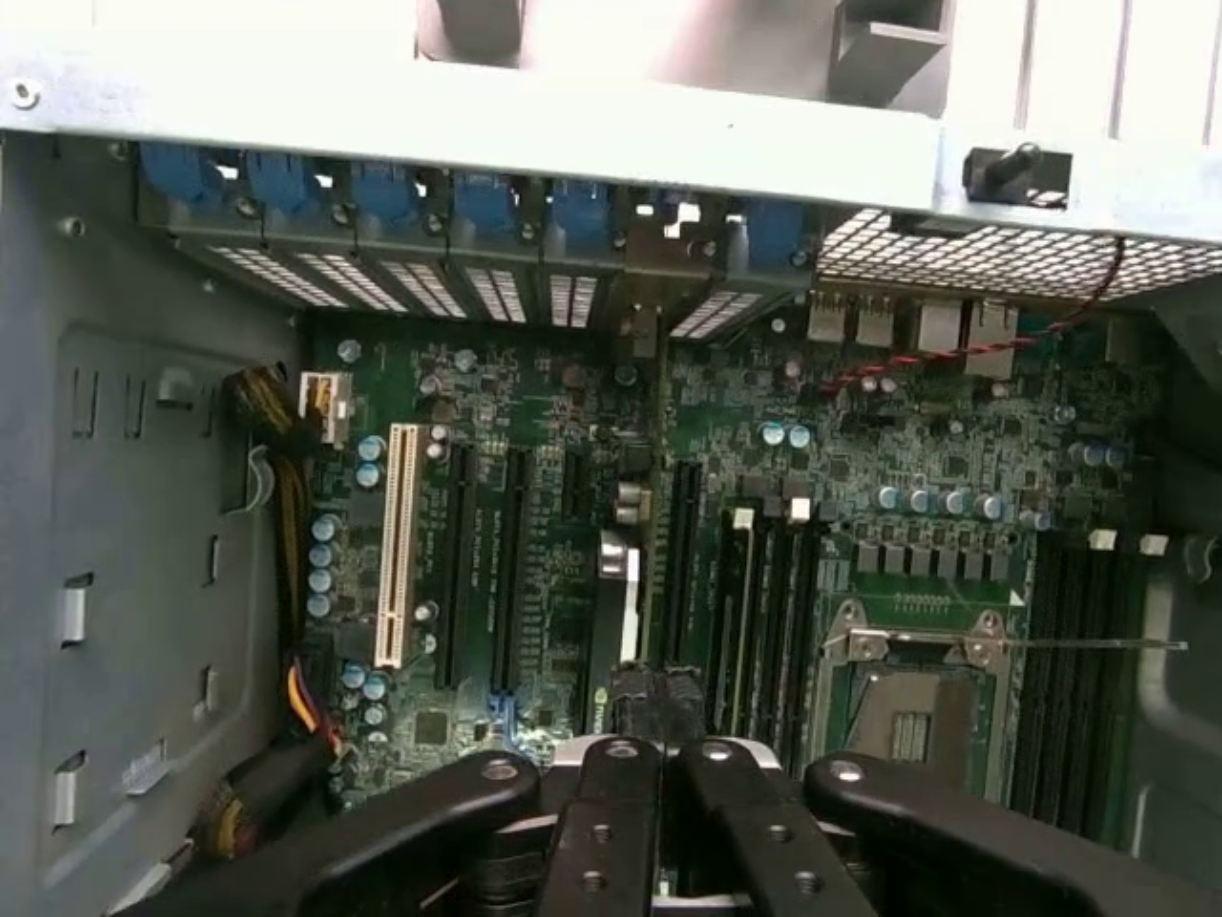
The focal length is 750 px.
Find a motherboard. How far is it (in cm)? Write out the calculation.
Pixel: (554, 514)
Edge pixels: (312, 550), (1122, 547)
Size in pixels = √((1122 - 312)² + (550 - 547)²) = 810 px
Physical size ≈ 29.7 cm
Distance = focal length · physical size / size in pixels = 750 · 29.7 / 810 = 27.5 cm
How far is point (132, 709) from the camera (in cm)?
17.8
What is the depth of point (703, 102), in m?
0.127
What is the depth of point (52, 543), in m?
0.145
